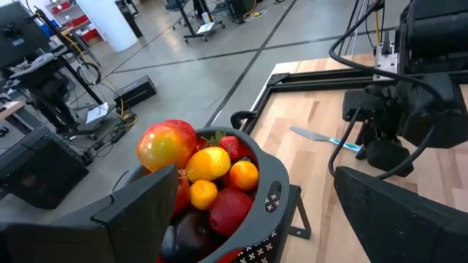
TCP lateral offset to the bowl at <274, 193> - right by 2.6 centimetres
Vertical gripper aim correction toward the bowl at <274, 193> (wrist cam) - down
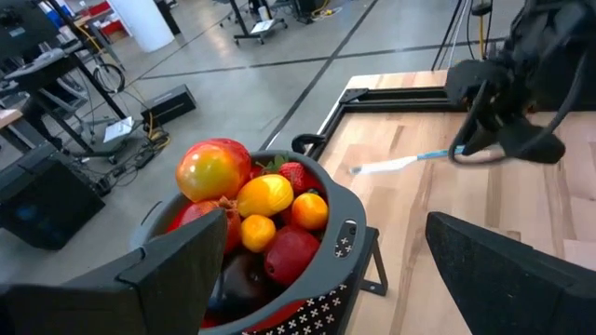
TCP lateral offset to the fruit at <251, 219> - left by 5.1 centimetres
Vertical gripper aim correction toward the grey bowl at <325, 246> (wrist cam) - down
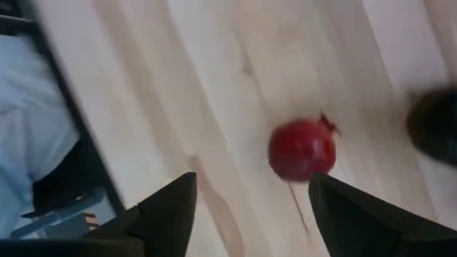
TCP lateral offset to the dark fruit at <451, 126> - right by 10.9 centimetres
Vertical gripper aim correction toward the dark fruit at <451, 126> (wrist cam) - up
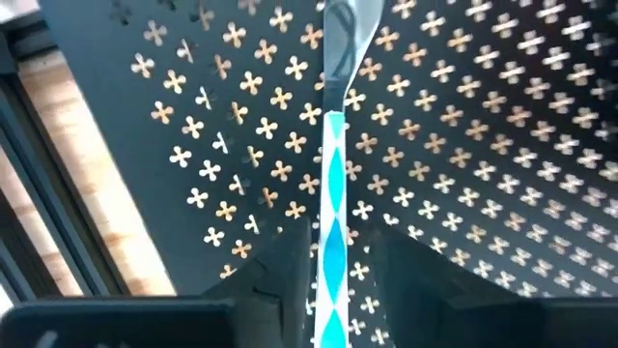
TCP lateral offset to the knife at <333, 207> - left by 0.2 centimetres
